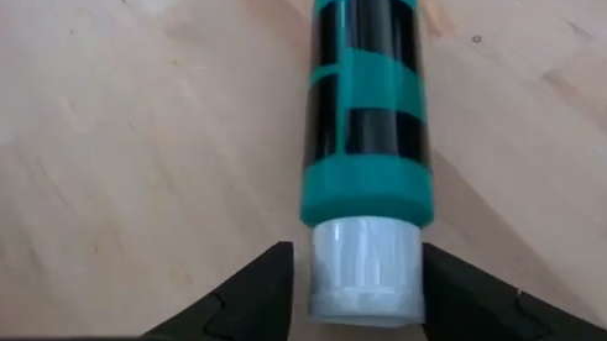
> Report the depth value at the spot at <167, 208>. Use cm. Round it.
The camera is 13 cm from the spot at <167, 208>.
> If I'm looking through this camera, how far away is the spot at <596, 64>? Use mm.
135 mm from the camera.
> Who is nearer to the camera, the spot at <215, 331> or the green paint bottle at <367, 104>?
The spot at <215, 331> is closer.
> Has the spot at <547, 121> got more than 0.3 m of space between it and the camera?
Nope
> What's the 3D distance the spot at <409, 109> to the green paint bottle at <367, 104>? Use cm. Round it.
It's about 1 cm.
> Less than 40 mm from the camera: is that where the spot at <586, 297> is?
Nope
